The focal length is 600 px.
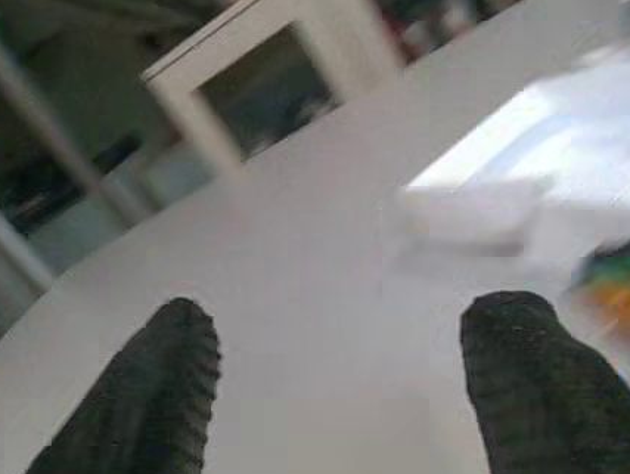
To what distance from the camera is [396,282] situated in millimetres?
288

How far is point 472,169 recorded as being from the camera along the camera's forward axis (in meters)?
0.304

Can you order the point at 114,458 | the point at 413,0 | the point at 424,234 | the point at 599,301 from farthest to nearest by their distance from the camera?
the point at 413,0
the point at 424,234
the point at 599,301
the point at 114,458

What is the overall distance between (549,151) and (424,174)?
0.067 m

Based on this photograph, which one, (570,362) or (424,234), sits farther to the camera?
(424,234)

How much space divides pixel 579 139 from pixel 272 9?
81.6cm

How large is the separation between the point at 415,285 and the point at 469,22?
895 millimetres

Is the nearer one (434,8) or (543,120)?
(543,120)

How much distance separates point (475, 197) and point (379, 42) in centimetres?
83.3

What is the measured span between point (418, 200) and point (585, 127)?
0.092m

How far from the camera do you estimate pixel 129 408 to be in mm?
68

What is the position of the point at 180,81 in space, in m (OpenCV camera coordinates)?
(-0.245, -0.278, 1.089)

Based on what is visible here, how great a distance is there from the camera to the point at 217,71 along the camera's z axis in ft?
3.528

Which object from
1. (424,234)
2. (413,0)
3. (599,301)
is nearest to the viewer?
(599,301)

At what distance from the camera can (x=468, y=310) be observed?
101 millimetres

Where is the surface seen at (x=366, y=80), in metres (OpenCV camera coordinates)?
(0.087, -0.267, 1.053)

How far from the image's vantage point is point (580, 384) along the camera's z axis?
0.069 meters

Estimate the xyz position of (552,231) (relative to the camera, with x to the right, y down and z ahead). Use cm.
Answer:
(8.5, -0.2, 21.8)

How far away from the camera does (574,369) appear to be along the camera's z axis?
0.072 m

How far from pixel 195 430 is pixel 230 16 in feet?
3.412

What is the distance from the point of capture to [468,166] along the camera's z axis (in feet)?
0.998

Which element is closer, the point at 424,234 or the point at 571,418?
the point at 571,418

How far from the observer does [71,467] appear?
0.201 feet
